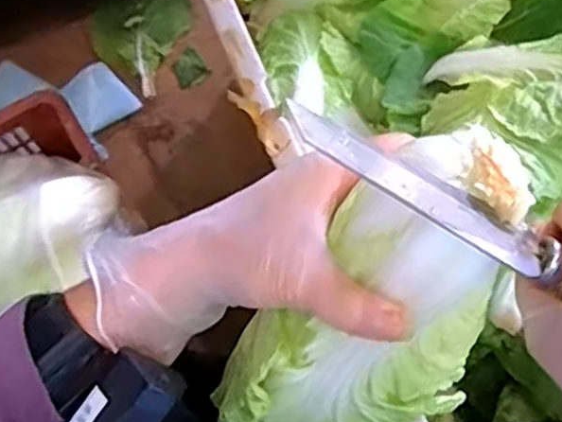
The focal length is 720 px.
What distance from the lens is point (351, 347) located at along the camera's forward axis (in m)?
0.320

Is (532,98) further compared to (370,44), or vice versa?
(370,44)

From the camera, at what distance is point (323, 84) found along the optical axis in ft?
2.306

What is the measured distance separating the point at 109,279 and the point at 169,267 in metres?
0.028

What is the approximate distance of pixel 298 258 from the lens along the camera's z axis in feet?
0.981

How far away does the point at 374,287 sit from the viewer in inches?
11.58

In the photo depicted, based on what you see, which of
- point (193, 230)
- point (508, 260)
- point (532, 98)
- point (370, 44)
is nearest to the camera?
point (508, 260)

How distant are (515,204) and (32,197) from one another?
0.436 metres

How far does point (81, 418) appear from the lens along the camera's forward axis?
30.9cm

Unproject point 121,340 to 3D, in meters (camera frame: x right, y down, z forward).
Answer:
(-0.071, 0.058, 0.325)

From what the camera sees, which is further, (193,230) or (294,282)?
(193,230)

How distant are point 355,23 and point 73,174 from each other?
0.311 metres

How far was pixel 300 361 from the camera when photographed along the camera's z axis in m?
0.328

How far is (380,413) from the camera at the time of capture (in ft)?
1.124

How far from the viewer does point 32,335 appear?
33.1 cm

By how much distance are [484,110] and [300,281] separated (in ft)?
1.182

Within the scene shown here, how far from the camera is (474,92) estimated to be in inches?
24.52

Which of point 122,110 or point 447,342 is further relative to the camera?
point 122,110

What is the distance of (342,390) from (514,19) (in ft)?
1.678

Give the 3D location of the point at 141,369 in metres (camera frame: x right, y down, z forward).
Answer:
(-0.059, 0.068, 0.308)

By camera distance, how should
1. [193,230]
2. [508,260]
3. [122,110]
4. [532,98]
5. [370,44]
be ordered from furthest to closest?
1. [122,110]
2. [370,44]
3. [532,98]
4. [193,230]
5. [508,260]

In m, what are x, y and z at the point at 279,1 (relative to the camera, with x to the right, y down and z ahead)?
(0.000, -0.236, 0.839)

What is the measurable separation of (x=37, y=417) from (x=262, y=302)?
0.387 ft
